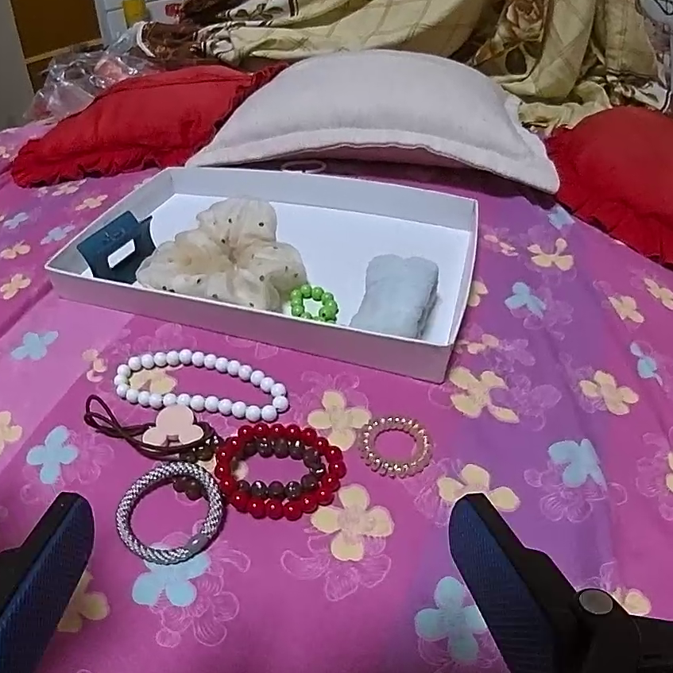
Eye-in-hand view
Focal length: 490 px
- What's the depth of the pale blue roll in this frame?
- 0.31 m.
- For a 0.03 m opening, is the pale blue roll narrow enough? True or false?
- False.
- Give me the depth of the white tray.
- 0.33 m.
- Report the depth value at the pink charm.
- 0.29 m.
